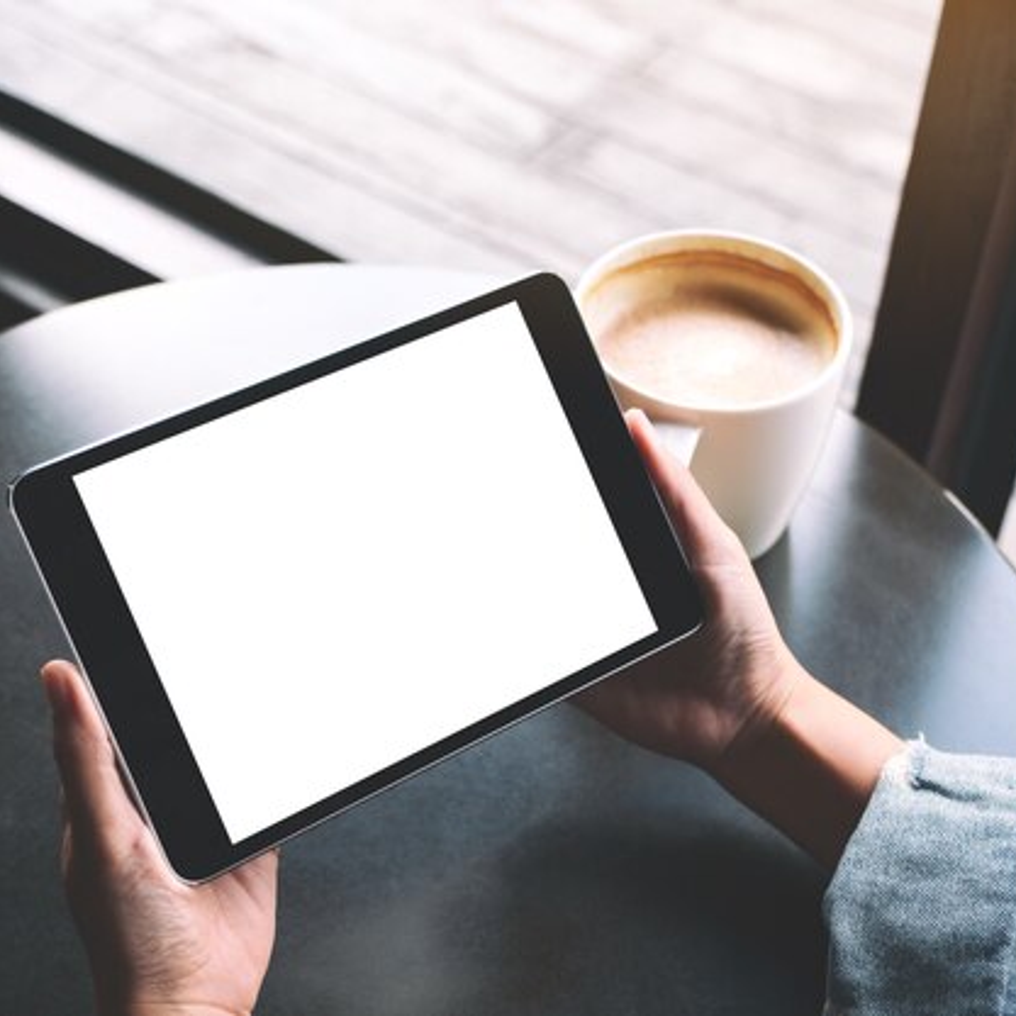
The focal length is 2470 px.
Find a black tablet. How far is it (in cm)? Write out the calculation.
Location: (356, 568)
Edges: (93, 690), (629, 442)
Size in the image = √((629 - 93)² + (690 - 442)²) = 591 px
True size ≈ 18.8 cm
Distance from the camera = focal length × true size / size in the image = 2470 × 18.8 / 591 = 78.6 cm
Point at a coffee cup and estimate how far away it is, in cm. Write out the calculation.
Location: (724, 361)
Edges: (654, 235), (800, 498)
Size in the image = √((800 - 654)² + (498 - 235)²) = 301 px
True size ≈ 11.1 cm
Distance from the camera = focal length × true size / size in the image = 2470 × 11.1 / 301 = 91.1 cm
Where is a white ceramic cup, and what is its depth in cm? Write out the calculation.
Location: (739, 432)
Edges: (683, 230), (785, 527)
Size in the image = √((785 - 683)² + (527 - 230)²) = 314 px
True size ≈ 11.2 cm
Distance from the camera = focal length × true size / size in the image = 2470 × 11.2 / 314 = 88.1 cm
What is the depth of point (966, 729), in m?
0.887
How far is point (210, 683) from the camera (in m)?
0.770
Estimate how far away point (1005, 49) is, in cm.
97.1
